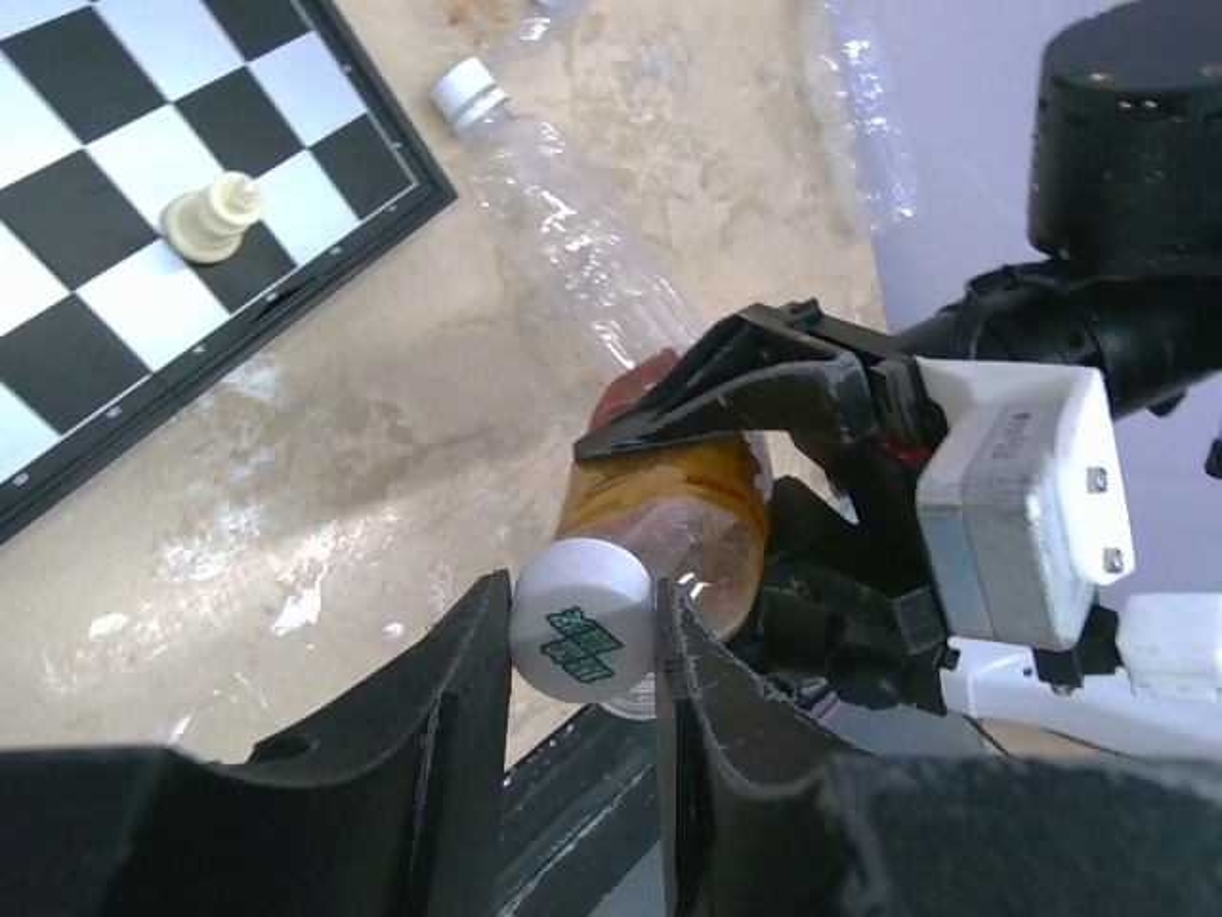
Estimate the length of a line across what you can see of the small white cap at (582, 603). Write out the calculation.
Physical span ≈ 3.2 cm
Endpoints: (582, 539), (582, 702)
Span in pixels = 702 - 539 = 163 px
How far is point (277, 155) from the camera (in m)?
0.300
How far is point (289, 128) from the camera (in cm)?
30.2
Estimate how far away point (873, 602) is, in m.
0.222
